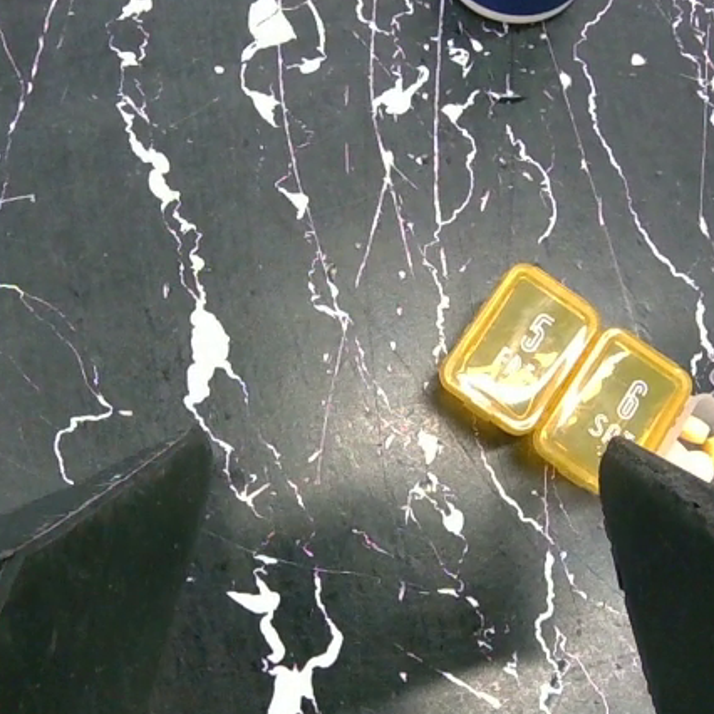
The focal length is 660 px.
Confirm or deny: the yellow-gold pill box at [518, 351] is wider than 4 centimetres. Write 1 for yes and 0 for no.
0
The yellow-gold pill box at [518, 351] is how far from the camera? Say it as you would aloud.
seventeen centimetres
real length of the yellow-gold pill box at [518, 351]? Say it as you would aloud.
four centimetres
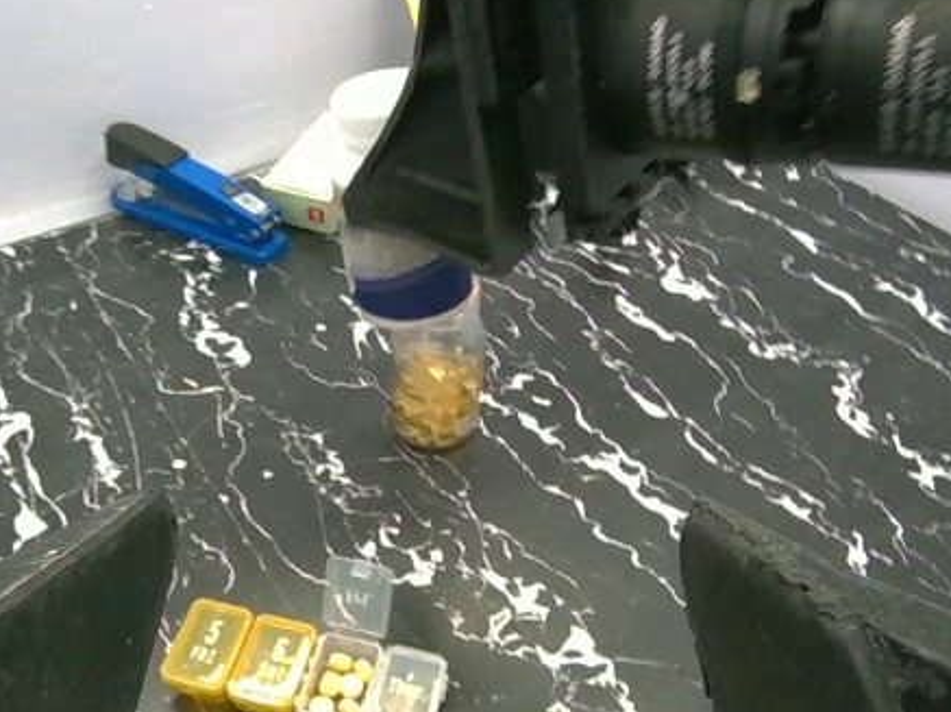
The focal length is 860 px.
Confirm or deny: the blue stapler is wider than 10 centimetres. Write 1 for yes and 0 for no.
0
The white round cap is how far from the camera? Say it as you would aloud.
thirty centimetres
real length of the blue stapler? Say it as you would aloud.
fifteen centimetres
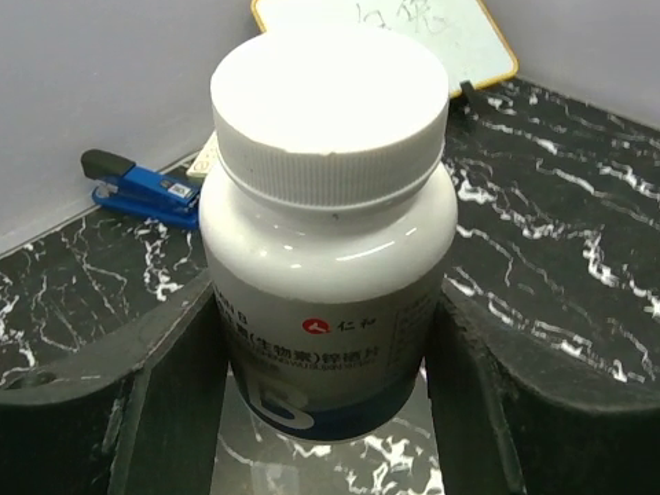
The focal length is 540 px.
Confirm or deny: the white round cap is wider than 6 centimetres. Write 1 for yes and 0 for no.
0
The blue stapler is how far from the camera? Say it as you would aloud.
fifty-seven centimetres
